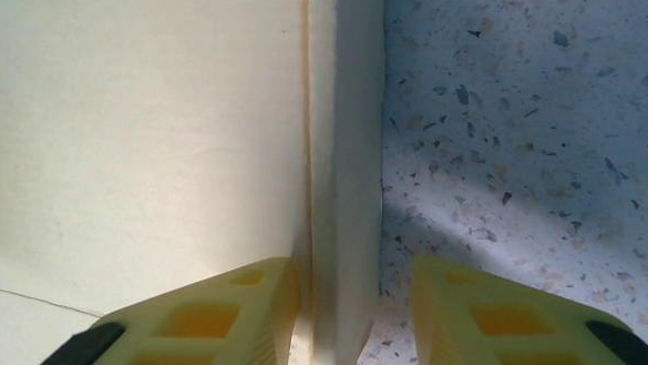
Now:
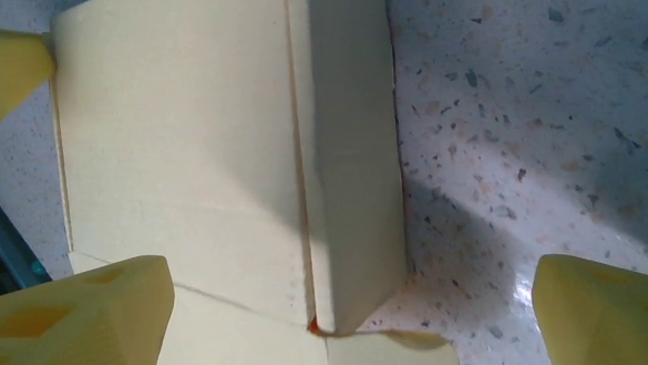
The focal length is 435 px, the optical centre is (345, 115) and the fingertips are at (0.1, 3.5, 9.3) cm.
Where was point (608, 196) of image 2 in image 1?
[591, 223]
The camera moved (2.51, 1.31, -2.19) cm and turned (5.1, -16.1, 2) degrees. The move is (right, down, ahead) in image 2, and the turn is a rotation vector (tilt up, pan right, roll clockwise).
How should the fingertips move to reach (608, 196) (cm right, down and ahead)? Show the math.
Same point in image 1: (591, 223)
Lens distortion: small
Without the rotation = (591, 223) rotated by (-5.1, 16.1, -2) degrees = (807, 285)
Disparity in x = 807 - 608 = 199 px
Pixels from centre = 807 - 345 = 462 px
Depth = (focal length × move right - pixels from centre × move ahead) / disparity = (435 × 2.51 - 462 × (-2.19)) / 199 = (1091.85 - (-1011.78)) / 199 = 2103.63 / 199 = 10.6 cm
Right of the camera = (x - centre x) × depth / focal length = (608 - 345) × 10.6 / 435 = 6.4 cm
Down from the camera = (y - centre y) × depth / focal length = (196 - 115) × 10.6 / 435 = 2.0 cm
From the fingertips = (right, down, depth) - fingertips = (6.4, 2.0, 10.6) - (0.1, 3.5, 9.3) = (6.3, -1.5, 1.3) cm
Between the fingers? no
